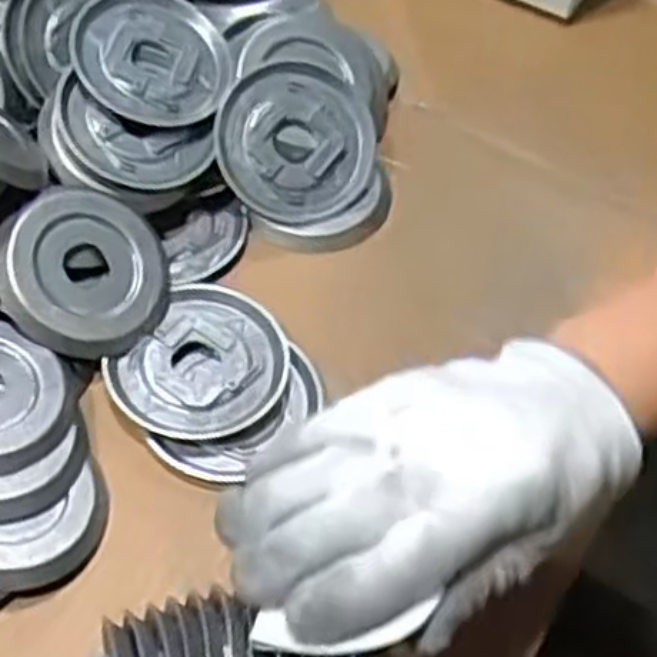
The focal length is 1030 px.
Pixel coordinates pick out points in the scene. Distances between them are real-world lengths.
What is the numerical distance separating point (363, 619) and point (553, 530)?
8.3 cm

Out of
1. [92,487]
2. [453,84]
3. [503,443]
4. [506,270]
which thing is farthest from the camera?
[453,84]

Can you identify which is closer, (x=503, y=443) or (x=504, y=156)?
(x=503, y=443)

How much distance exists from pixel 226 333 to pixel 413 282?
11.6 cm

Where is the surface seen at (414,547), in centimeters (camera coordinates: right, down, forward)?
(2.8, 7.3, 34.4)

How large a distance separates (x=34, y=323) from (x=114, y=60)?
158mm

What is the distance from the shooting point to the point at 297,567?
0.336 meters

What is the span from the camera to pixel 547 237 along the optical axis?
22.86 inches

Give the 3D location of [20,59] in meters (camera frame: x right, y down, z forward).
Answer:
(-0.163, -0.143, 0.533)

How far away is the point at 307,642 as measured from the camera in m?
0.327

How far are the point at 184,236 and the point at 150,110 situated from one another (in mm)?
67

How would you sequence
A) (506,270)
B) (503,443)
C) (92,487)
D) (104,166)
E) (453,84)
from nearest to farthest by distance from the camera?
1. (503,443)
2. (92,487)
3. (104,166)
4. (506,270)
5. (453,84)

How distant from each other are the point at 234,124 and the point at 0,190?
0.134 m

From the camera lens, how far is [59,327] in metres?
0.460

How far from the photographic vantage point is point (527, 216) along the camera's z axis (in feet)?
1.930

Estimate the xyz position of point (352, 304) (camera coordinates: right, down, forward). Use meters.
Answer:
(0.011, -0.012, 0.553)

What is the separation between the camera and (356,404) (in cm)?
39.3

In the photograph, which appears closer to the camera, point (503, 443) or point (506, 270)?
point (503, 443)

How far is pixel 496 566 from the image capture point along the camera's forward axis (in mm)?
368

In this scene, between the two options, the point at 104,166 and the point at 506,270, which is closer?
the point at 104,166

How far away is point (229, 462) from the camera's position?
45.7 centimetres

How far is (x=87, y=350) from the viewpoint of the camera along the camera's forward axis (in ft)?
1.535

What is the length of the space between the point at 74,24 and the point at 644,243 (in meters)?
0.326
